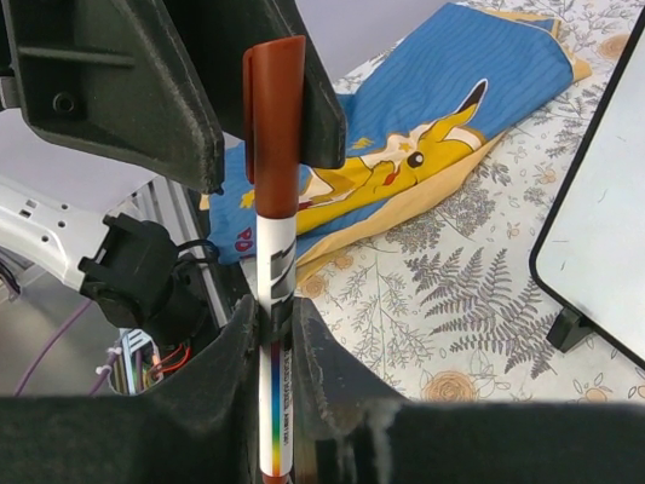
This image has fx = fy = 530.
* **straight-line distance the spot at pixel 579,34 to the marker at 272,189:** 598 millimetres
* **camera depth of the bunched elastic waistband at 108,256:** Bunched elastic waistband not visible
